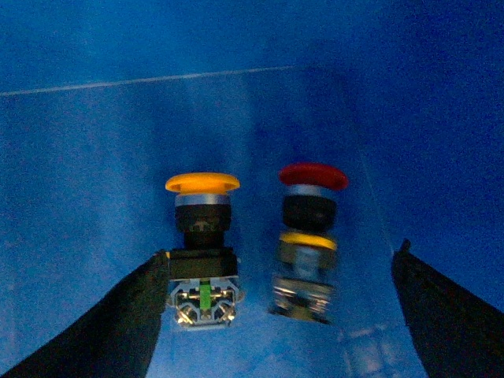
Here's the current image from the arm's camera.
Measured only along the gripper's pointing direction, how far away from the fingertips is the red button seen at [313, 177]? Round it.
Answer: About 8 centimeters
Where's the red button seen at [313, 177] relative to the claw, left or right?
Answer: Right
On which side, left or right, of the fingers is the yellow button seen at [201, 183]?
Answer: Left
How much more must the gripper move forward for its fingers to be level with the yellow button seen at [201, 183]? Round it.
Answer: About 7 centimeters
